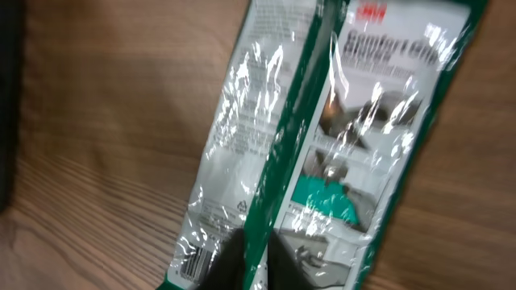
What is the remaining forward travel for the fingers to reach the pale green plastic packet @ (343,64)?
About 10.5 cm.

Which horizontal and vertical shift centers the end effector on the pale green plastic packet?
5.7 cm right and 4.8 cm up, then it's aligned.

